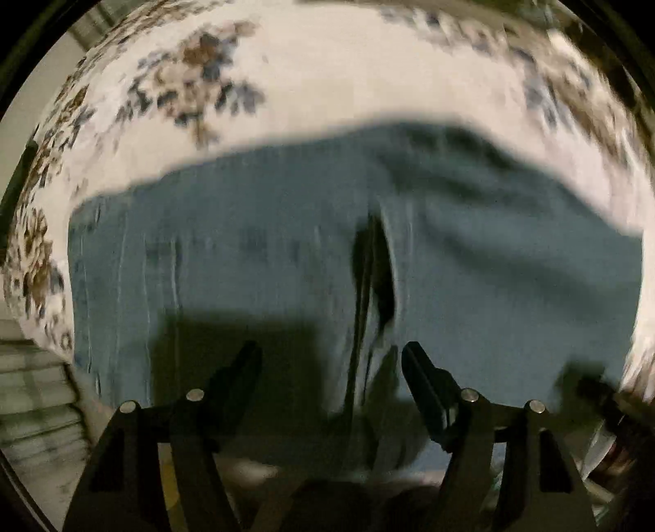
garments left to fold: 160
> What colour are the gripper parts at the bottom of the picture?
Black
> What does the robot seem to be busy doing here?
Handling or folding clothing
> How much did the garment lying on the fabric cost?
The photo can't show what the garment cost.
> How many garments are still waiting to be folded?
160 garments
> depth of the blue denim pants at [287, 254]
0.143 meters
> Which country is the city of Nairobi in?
Nairobi is in Kenya.
